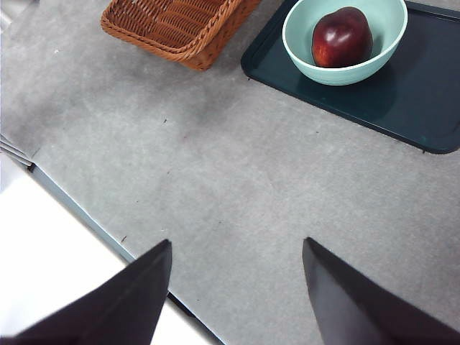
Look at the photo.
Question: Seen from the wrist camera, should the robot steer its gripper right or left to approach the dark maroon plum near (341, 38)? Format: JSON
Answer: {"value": "right"}

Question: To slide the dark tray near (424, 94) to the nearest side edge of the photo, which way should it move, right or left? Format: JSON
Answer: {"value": "right"}

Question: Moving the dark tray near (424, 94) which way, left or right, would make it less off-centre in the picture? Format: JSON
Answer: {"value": "left"}

